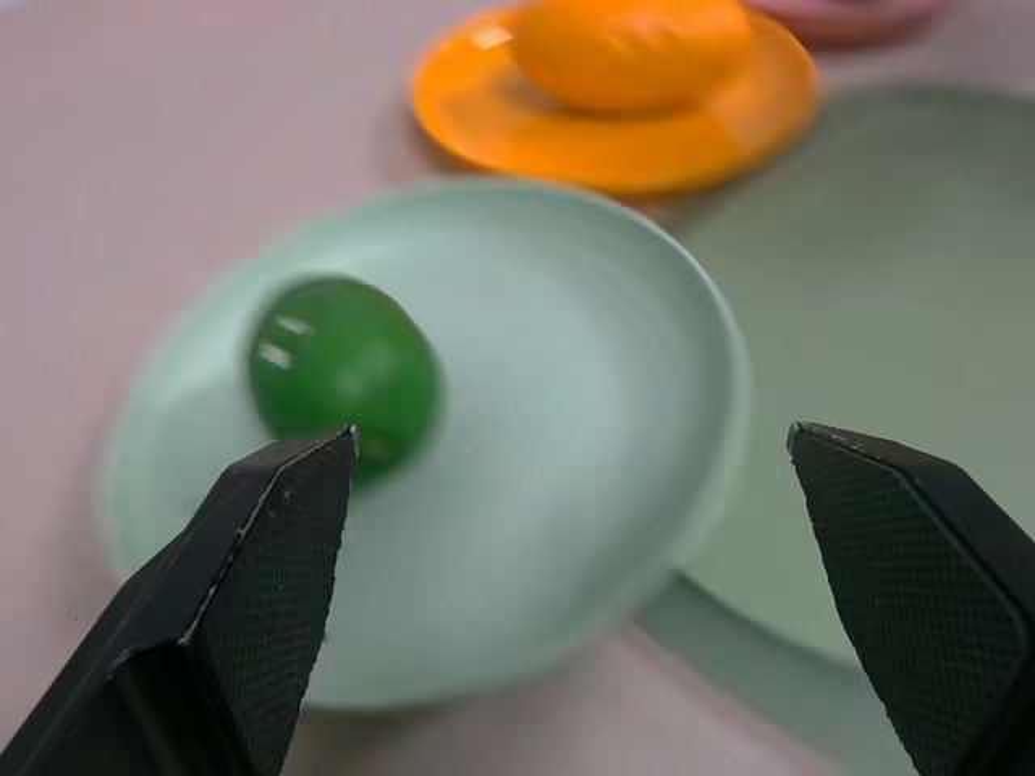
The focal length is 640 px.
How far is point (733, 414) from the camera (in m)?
0.188
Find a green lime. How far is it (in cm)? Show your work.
Pixel: (340, 356)
Opposite edges: (257, 326), (432, 420)
Size in the image = sqrt((432 - 257)^2 + (420 - 326)^2) = 199 px
Real size ≈ 5.6 cm
Depth = focal length * real size / size in the image = 640 * 5.6 / 199 = 18.0 cm
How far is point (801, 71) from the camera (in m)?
0.309
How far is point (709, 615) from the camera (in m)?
0.165
